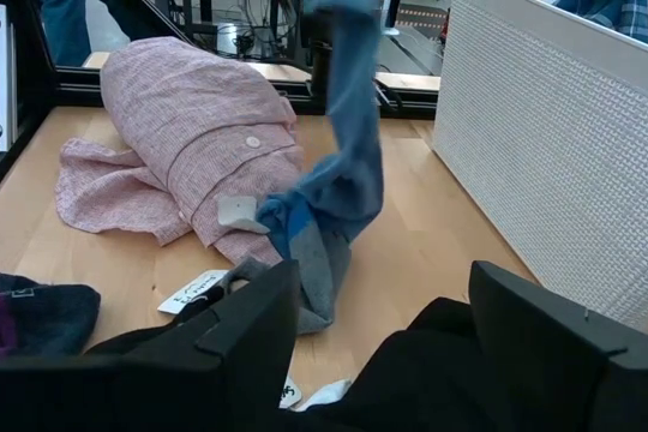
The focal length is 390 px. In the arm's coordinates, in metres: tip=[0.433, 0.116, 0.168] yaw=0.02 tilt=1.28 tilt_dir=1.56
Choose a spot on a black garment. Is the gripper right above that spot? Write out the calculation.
Black garment: at (421, 389)
Spot straight below the gripper: below the image
Gap right in the image: about 0.045 m
Gap up in the image: about 0.042 m
Image right, in the arm's axes = (cos(yaw), sin(yaw)) = (cos(0.02), sin(0.02)) = (1.000, 0.020)
Image up, in the arm's axes = (-sin(yaw), cos(yaw)) = (-0.020, 1.000)
Move = gap right * image right + gap up * image up = 0.045 * (1.000, 0.020) + 0.042 * (-0.020, 1.000) = (0.044, 0.043) m
Target = tip + move = (0.433, 0.116) + (0.044, 0.043) = (0.477, 0.159) m
Distance to move = sqrt(0.044^2 + 0.043^2) = 0.062 m
Lined up (within 0.02 m)? 0.062 >= 0.02, so no
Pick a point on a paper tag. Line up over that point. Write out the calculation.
Paper tag: at (168, 306)
Spot straight below the gripper: below the image
Gap right in the image: about -0.127 m
Gap up in the image: about 0.109 m
Image right, in the arm's axes = (cos(yaw), sin(yaw)) = (cos(0.02), sin(0.02)) = (1.000, 0.020)
Image up, in the arm's axes = (-sin(yaw), cos(yaw)) = (-0.020, 1.000)
Move = gap right * image right + gap up * image up = -0.127 * (1.000, 0.020) + 0.109 * (-0.020, 1.000) = (-0.129, 0.106) m
Target = tip + move = (0.433, 0.116) + (-0.129, 0.106) = (0.304, 0.222) m
Distance to move = sqrt((-0.129)^2 + 0.106^2) = 0.167 m
Lined up to begin with (within 0.02 m)? 0.167 >= 0.02, so no
